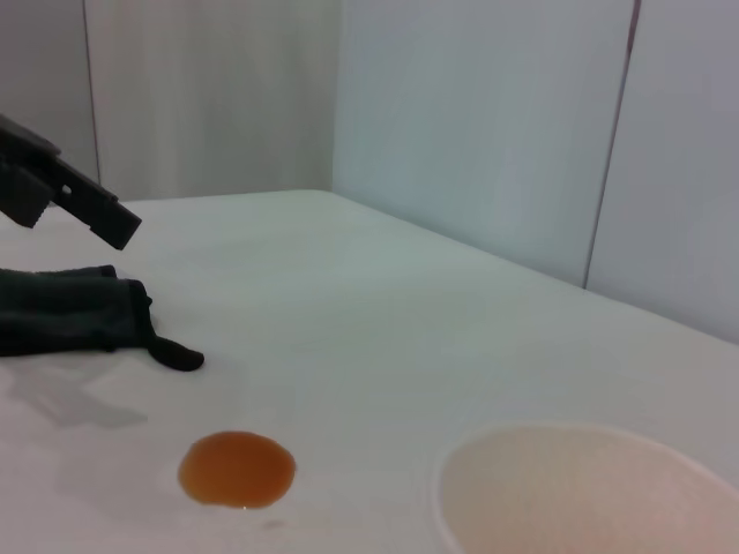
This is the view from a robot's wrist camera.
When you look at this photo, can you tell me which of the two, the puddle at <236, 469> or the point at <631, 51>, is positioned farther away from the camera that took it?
the point at <631, 51>

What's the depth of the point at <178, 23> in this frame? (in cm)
approx. 136.2 centimeters

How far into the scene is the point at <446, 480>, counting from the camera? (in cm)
approx. 29.5 centimeters

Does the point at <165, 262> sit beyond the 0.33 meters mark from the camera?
yep

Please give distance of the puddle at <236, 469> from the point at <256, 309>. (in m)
approx. 0.182 meters

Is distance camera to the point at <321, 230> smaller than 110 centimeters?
yep

